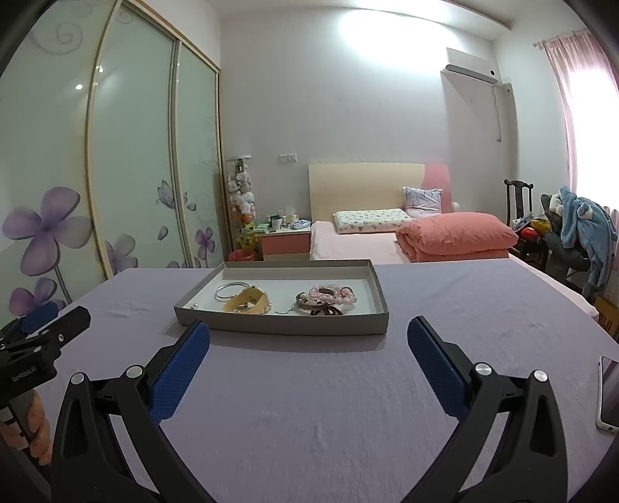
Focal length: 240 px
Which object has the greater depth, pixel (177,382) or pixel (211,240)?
pixel (211,240)
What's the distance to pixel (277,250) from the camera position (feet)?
6.9 feet
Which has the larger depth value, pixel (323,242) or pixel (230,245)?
pixel (230,245)
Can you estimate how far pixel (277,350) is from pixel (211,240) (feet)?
6.3 feet
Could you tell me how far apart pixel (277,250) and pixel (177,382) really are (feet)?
6.7 feet
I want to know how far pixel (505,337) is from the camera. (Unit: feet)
0.8 feet
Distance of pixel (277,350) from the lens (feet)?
0.9 feet
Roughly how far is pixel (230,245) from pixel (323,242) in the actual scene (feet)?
3.8 feet
